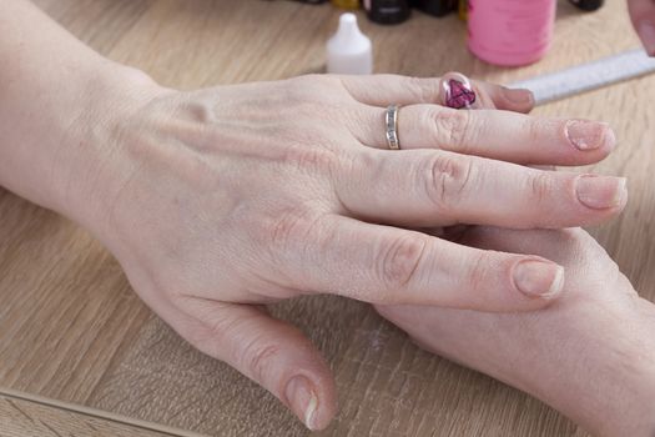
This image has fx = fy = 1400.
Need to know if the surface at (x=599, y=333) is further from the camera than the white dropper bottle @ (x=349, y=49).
No.
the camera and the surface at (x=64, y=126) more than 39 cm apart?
Yes.
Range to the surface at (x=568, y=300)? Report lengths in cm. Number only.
69.6
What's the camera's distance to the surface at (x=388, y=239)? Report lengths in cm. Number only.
68.8
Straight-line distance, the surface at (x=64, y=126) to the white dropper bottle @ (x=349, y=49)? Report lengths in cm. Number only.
19.5
